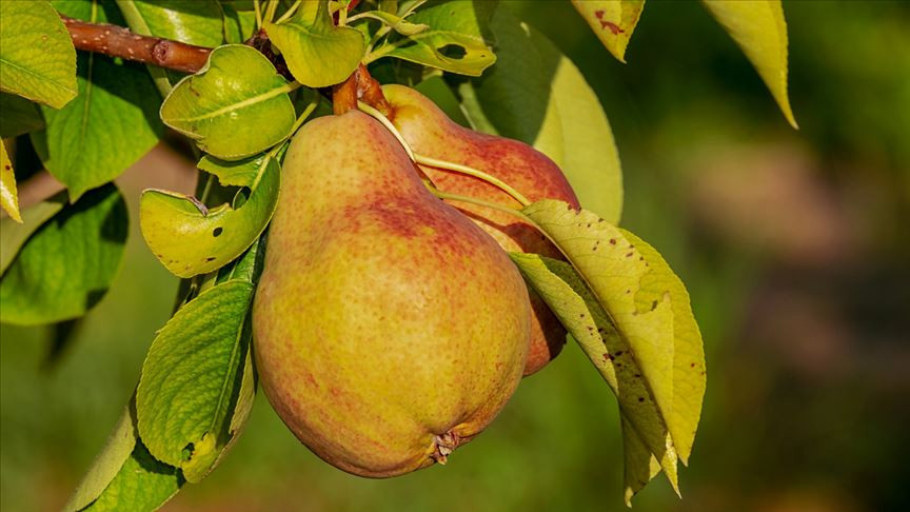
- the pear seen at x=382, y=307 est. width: 6.8 cm.
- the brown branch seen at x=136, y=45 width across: 0.7 cm.
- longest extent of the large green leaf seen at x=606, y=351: 8.6 cm.
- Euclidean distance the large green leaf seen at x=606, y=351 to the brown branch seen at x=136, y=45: 15.9 cm.
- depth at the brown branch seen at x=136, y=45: 50.6 cm.
